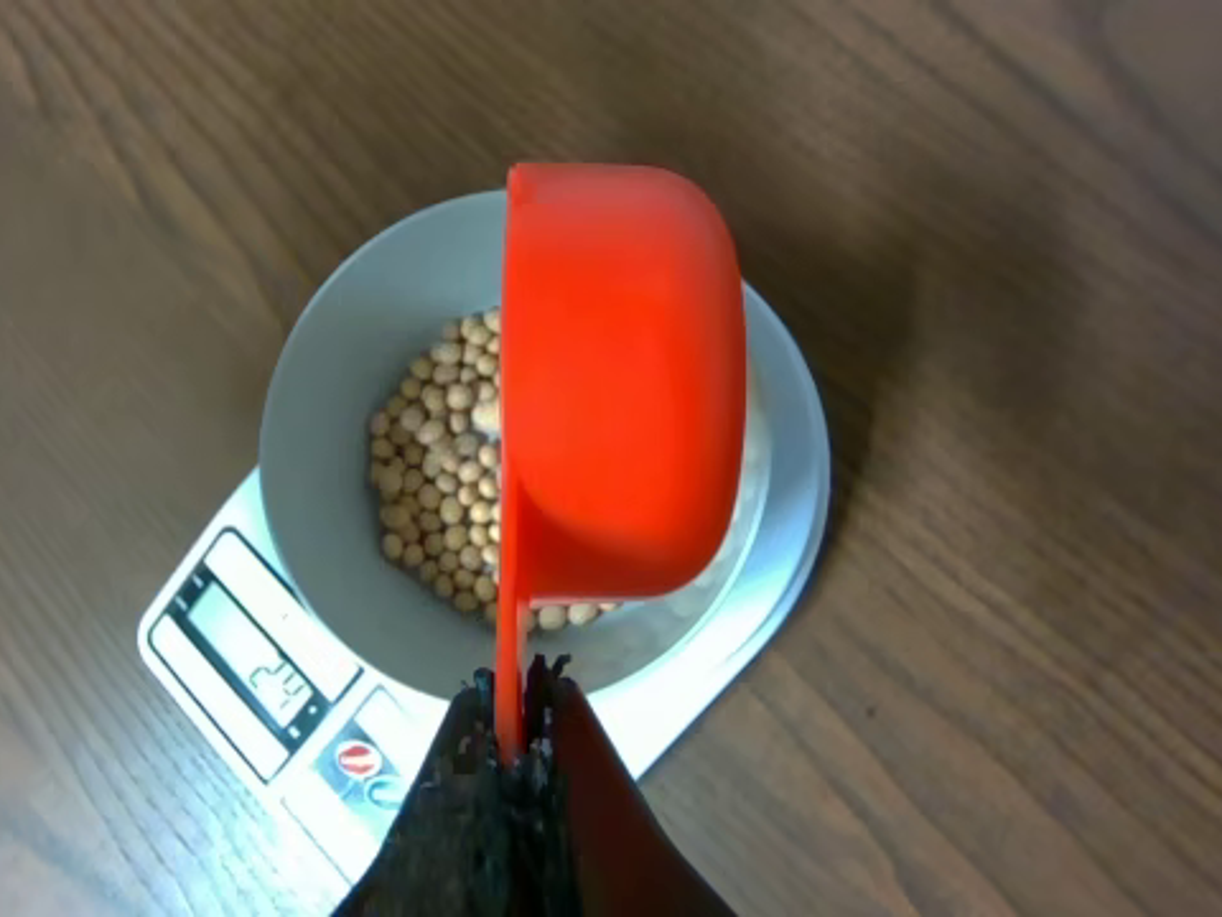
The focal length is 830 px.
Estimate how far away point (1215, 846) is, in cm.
21.3
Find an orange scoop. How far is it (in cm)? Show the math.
Location: (622, 301)
Opposite edges: (504, 463), (738, 468)
Span in pixels = √((738 - 504)² + (468 - 463)²) = 234 px
Real span ≈ 2.6 cm
Depth = focal length × real span / span in pixels = 830 × 2.6 / 234 = 9.2 cm
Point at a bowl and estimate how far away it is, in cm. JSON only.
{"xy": [418, 278], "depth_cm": 21.5}
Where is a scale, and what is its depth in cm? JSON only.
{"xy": [316, 729], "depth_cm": 26.2}
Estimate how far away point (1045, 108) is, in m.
0.24
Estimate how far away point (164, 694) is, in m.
0.30
